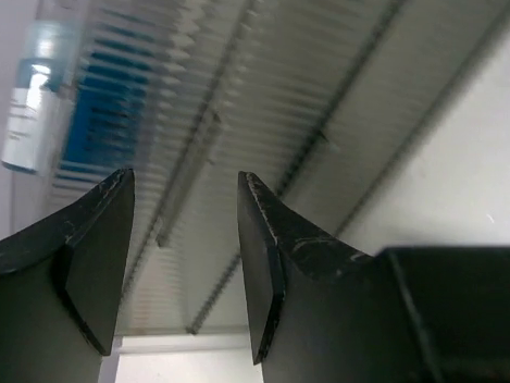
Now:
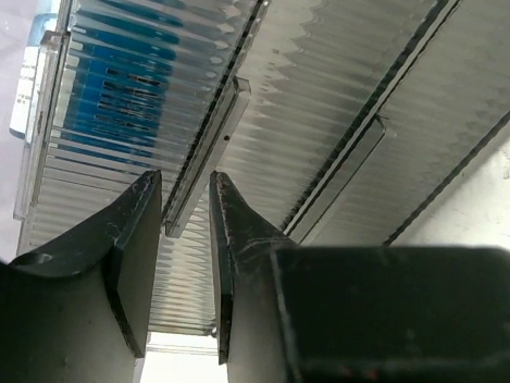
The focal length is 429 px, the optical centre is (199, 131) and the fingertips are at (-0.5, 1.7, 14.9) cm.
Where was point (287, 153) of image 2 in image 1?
[255, 169]
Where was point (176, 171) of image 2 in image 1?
[159, 190]
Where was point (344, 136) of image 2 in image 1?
[298, 152]
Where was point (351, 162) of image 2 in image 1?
[307, 172]
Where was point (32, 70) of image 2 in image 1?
[27, 109]
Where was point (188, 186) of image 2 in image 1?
[175, 205]
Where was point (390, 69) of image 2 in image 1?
[331, 97]
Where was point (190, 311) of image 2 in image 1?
[169, 312]
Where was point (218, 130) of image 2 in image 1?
[200, 154]
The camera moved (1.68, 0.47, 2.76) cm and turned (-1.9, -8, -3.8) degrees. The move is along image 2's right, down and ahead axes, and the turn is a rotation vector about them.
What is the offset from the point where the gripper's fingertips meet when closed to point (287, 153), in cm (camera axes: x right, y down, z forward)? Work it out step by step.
Same point in image 1: (255, 169)
Lens distortion: small
With the camera's turn undone = (255, 169) rotated by (1.9, 8, 3.8) degrees = (315, 161)
Disparity in x = 315 - 287 = 28 px
Pixels from centre = 315 - 199 = 116 px
Depth = (focal length * move right - pixels from centre * move ahead) / disparity = (429 * 1.68 - 116 * 2.76) / 28 = (720.72 - 320.16) / 28 = 400.56 / 28 = 14.3 cm
Right of the camera = (x - centre x) * depth / focal length = (287 - 199) * 14.3 / 429 = 2.9 cm
Down from the camera = (y - centre y) * depth / focal length = (153 - 131) * 14.3 / 429 = 0.7 cm
From the fingertips = (right, down, depth) - fingertips = (2.9, 0.7, 14.3) - (-0.5, 1.7, 14.9) = (3.4, -1.0, -0.6) cm
Between the fingers? maybe
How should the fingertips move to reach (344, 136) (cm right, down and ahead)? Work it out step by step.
Same point in image 1: (298, 152)
Lens distortion: small
With the camera's turn undone = (298, 152) rotated by (1.9, 8, 3.8) degrees = (362, 147)
Disparity in x = 362 - 344 = 18 px
Pixels from centre = 362 - 199 = 163 px
Depth = (focal length * move right - pixels from centre * move ahead) / disparity = (429 * 1.68 - 163 * 2.76) / 18 = (720.72 - 449.88) / 18 = 270.84 / 18 = 15.0 cm
Right of the camera = (x - centre x) * depth / focal length = (344 - 199) * 15.0 / 429 = 5.1 cm
Down from the camera = (y - centre y) * depth / focal length = (136 - 131) * 15.0 / 429 = 0.2 cm
From the fingertips = (right, down, depth) - fingertips = (5.1, 0.2, 15.0) - (-0.5, 1.7, 14.9) = (5.6, -1.5, 0.1) cm
Between the fingers? no
